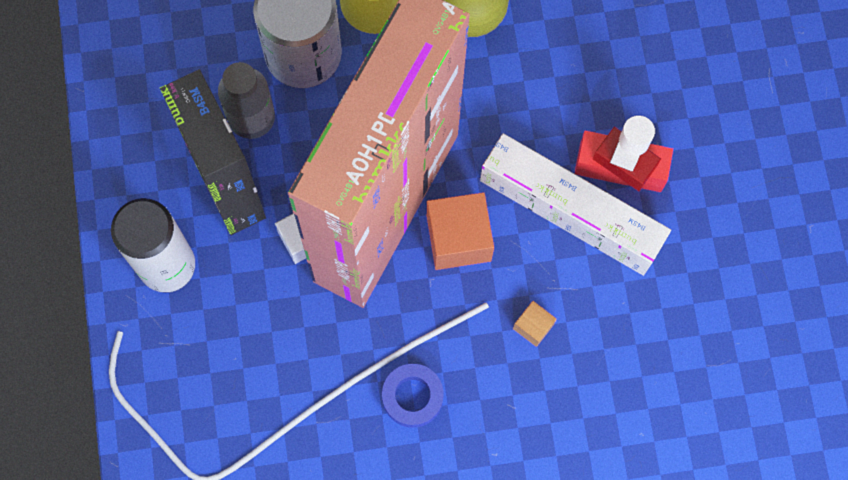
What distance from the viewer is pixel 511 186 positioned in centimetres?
132.5

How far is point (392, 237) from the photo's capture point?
50.74 inches

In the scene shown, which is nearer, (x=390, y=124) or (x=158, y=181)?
(x=390, y=124)

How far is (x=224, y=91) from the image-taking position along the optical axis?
129.8 centimetres

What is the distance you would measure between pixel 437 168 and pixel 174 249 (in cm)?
26.5

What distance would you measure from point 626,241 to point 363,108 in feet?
1.091

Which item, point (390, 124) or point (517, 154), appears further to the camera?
point (517, 154)

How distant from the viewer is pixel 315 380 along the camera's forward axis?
1.314 meters

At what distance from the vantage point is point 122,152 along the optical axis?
1368mm

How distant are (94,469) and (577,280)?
0.846 meters

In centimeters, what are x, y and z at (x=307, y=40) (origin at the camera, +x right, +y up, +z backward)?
(-10.3, 17.7, -128.2)

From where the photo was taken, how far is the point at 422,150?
1209 mm

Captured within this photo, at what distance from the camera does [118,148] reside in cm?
136.9

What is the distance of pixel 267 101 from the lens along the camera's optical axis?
1.319 m

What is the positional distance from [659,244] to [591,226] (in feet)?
0.207

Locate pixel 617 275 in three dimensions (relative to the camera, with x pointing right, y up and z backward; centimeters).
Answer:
(18.0, -3.3, -134.2)
